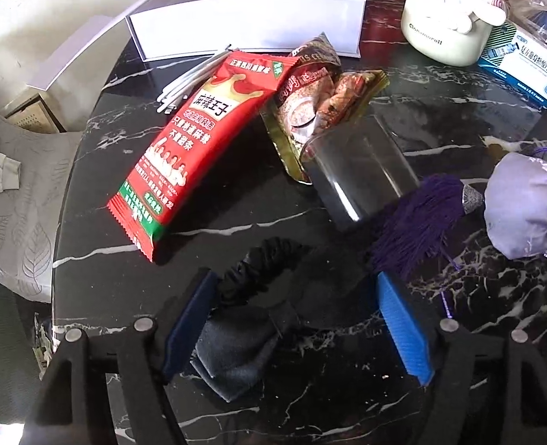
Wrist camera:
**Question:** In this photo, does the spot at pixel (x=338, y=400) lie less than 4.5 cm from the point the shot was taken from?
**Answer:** No.

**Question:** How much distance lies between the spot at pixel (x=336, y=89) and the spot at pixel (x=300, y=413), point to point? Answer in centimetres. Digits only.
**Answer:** 17.0

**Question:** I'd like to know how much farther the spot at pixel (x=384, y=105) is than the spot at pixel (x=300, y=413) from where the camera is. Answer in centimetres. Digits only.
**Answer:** 7.4

